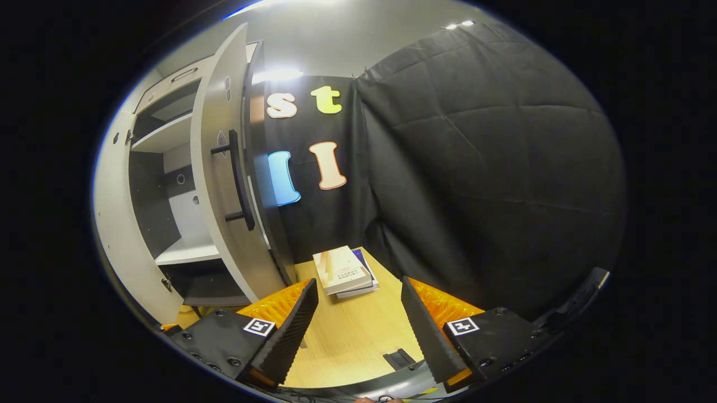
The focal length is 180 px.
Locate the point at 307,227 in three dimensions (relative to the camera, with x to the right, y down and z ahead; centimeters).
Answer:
(-28.1, 13.6, 93.9)

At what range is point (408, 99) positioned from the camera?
67.8cm

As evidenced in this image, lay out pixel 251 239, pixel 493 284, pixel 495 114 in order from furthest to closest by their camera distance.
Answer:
pixel 493 284, pixel 495 114, pixel 251 239

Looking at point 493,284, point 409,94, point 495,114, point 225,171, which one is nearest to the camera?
point 225,171

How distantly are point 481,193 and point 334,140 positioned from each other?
855mm

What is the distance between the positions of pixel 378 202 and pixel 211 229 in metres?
0.95

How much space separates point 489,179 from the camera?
0.48 m

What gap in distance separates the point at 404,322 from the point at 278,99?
134.8 centimetres

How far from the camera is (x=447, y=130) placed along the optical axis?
56.8 centimetres

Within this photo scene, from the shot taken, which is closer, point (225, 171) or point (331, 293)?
point (225, 171)

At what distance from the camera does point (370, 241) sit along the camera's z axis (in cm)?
112.4

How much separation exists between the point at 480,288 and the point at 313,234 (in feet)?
3.01

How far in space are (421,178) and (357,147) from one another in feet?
1.61

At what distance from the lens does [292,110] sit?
857 millimetres

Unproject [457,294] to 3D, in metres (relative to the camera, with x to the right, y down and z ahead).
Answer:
(0.490, 0.501, 0.678)

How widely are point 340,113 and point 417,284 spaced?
117.8 cm

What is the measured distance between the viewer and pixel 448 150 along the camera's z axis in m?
0.59

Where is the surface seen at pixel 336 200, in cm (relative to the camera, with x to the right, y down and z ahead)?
(-13.1, -3.3, 101.9)

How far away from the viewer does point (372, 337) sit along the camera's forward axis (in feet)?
1.36

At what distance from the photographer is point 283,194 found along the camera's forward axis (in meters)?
0.82

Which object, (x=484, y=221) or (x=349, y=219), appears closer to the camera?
(x=484, y=221)

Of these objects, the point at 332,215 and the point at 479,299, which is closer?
the point at 479,299

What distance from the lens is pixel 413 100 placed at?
25.87 inches
